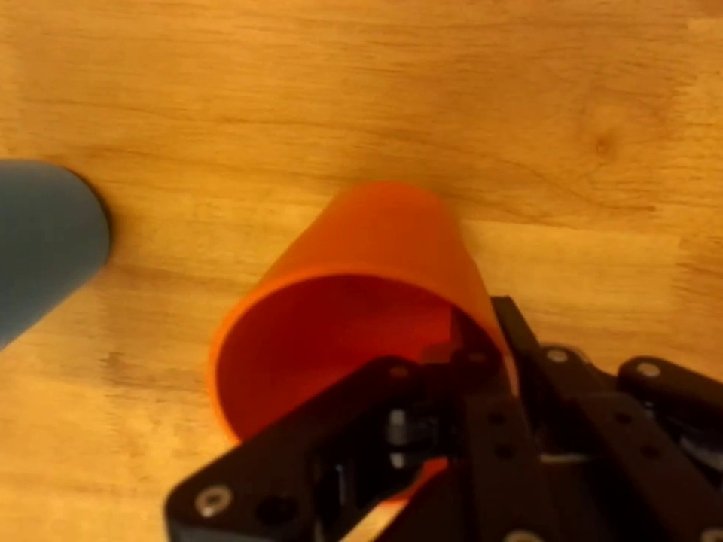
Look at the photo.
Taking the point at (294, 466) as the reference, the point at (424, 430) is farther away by 30 mm.
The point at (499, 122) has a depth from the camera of 202 mm.
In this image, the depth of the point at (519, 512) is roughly 71 mm.
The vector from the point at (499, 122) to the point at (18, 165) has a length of 179 mm.
